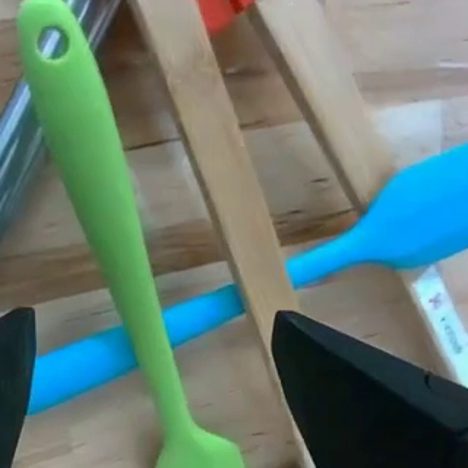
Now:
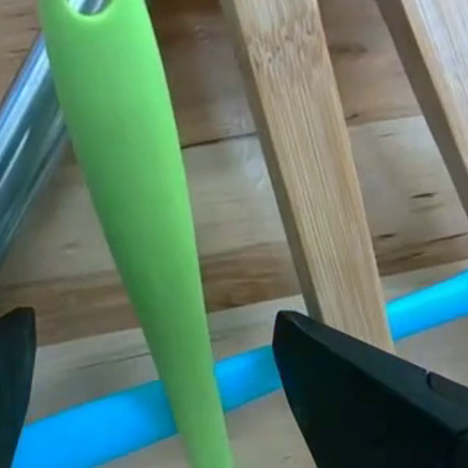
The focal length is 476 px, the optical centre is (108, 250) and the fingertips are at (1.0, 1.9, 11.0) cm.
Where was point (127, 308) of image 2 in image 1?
[97, 272]
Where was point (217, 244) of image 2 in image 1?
[166, 221]
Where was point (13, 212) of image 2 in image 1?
[8, 201]
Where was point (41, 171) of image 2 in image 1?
[28, 170]
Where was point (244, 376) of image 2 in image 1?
[186, 318]
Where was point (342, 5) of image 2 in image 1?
[242, 40]
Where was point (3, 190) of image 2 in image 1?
[0, 185]
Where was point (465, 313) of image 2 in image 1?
[347, 264]
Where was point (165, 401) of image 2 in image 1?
[129, 342]
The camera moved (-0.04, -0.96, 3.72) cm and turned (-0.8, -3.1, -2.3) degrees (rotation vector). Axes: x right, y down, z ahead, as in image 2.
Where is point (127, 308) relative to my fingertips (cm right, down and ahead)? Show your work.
Same point in image 1: (97, 272)
Lens distortion: small
Without the rotation = (97, 272) rotated by (0.8, 3.1, 2.3) degrees = (122, 265)
Parallax in y = 265 - 308 = -43 px
Pixels from centre = 265 - 250 = 15 px
Depth = (focal length * move down - pixels from centre * move ahead) / parallax = (476 * (-0.96) - 15 * 3.72) / (-43) = (-456.96 - 55.8) / (-43) = -512.76 / (-43) = 11.9 cm
Right of the camera = (x - centre x) * depth / focal length = (127 - 108) * 11.9 / 476 = 0.5 cm
Down from the camera = (y - centre y) * depth / focal length = (308 - 250) * 11.9 / 476 = 1.5 cm
Offset = (right, down, depth) - fingertips = (0.5, 1.5, 11.9) - (1.0, 1.9, 11.0) = (-0.5, -0.4, 0.9) cm
If I closed now, would that point be between the fingertips? maybe
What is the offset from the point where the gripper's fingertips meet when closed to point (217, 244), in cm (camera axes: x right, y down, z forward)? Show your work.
Same point in image 1: (166, 221)
Lens distortion: small
Without the rotation = (166, 221) rotated by (0.8, 3.1, 2.3) degrees = (194, 217)
Parallax in y = 217 - 244 = -27 px
Pixels from centre = 217 - 250 = -33 px
Depth = (focal length * move down - pixels from centre * move ahead) / parallax = (476 * (-0.96) - (-33) * 3.72) / (-27) = (-456.96 - (-122.76)) / (-27) = -334.2 / (-27) = 12.4 cm
Right of the camera = (x - centre x) * depth / focal length = (217 - 108) * 12.4 / 476 = 2.8 cm
Down from the camera = (y - centre y) * depth / focal length = (244 - 250) * 12.4 / 476 = -0.2 cm
Offset = (right, down, depth) - fingertips = (2.8, -0.2, 12.4) - (1.0, 1.9, 11.0) = (1.8, -2.1, 1.4) cm
If I closed now, would that point be between the fingertips? no
